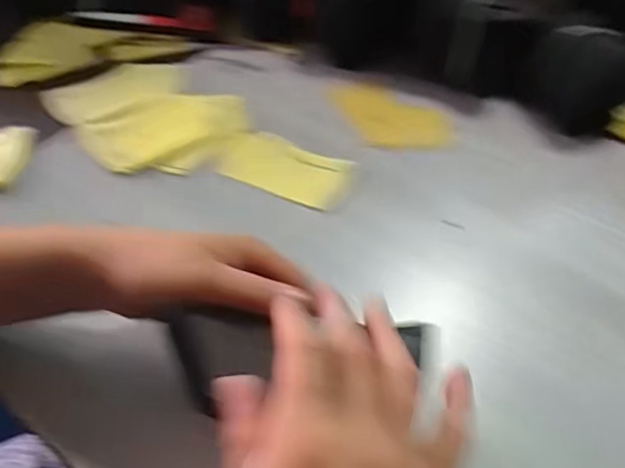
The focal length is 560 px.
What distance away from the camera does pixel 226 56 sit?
0.630 metres

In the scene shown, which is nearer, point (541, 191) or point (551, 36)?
point (541, 191)

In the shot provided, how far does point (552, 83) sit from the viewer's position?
62.9cm

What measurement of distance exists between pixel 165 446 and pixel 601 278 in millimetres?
371

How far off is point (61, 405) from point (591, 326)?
15.35 inches

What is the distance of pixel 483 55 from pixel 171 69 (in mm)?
339

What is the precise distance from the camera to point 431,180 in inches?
21.17

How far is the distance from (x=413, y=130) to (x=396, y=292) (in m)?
0.201

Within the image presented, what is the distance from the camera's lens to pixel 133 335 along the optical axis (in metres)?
0.380

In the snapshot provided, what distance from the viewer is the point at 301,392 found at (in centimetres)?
21.6

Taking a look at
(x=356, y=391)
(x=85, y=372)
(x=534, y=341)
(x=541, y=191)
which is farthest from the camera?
(x=541, y=191)

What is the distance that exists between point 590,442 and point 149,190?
1.283ft

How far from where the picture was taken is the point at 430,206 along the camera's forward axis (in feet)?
1.635

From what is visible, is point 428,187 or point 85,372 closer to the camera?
point 85,372

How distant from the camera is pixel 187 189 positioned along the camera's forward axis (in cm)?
49.2

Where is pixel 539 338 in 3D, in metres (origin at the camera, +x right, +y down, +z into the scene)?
(0.171, 0.079, 0.424)

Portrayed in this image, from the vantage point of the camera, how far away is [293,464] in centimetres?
20.0

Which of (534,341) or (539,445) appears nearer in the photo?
(539,445)

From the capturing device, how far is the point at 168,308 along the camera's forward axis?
1.043 feet

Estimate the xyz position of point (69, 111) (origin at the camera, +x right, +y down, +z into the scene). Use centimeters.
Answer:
(-23.7, -12.0, 53.7)

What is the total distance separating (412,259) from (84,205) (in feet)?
0.925

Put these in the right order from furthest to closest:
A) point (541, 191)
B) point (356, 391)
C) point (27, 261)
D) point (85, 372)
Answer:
point (541, 191), point (85, 372), point (27, 261), point (356, 391)

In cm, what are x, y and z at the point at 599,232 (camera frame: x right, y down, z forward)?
(25.5, -0.1, 50.3)
